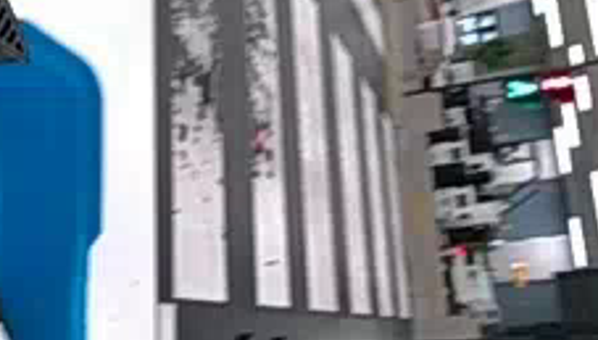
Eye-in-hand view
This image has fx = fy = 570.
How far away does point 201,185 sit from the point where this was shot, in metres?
I'd estimate 2.269 metres.
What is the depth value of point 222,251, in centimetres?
Roughly 234.3 centimetres.
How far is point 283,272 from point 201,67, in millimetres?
~1143 millimetres
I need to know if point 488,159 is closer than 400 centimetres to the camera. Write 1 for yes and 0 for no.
0
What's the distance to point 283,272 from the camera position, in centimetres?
The depth is 294.7 centimetres.
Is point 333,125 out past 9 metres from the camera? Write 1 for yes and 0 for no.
0
